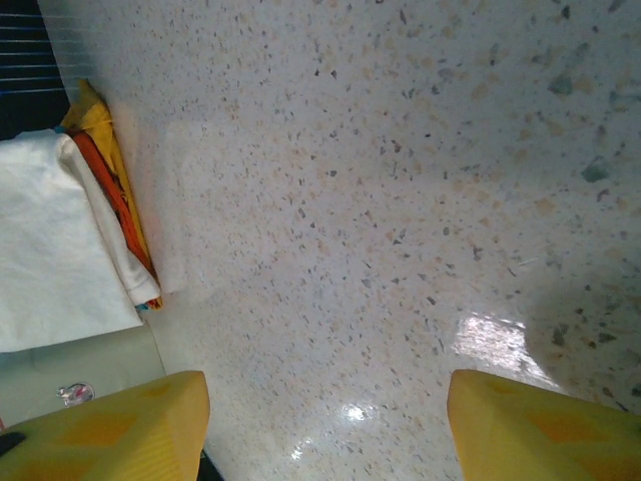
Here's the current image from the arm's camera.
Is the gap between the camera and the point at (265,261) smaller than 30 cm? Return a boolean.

true

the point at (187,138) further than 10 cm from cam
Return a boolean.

true

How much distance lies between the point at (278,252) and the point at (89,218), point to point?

approx 28.3 cm

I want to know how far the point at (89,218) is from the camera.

Depth: 37.5 cm.

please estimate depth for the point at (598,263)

7.5 cm or so.

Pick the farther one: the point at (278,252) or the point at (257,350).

the point at (257,350)

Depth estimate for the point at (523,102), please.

Approximately 7.8 cm.

